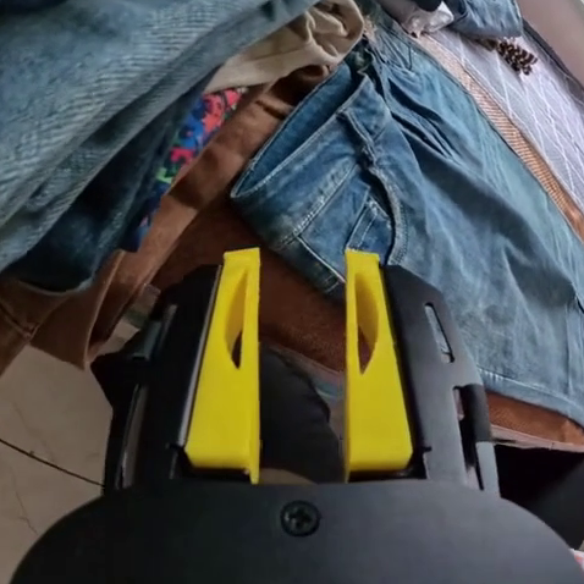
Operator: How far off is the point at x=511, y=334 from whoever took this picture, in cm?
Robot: around 47.0 cm
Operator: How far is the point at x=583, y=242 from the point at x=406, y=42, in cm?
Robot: around 90.4 cm
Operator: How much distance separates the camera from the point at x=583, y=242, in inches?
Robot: around 35.7 in
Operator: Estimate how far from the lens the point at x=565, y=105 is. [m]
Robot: around 1.513 m
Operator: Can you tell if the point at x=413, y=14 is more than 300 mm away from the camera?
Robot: yes
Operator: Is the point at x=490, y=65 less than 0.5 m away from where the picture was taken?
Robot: no
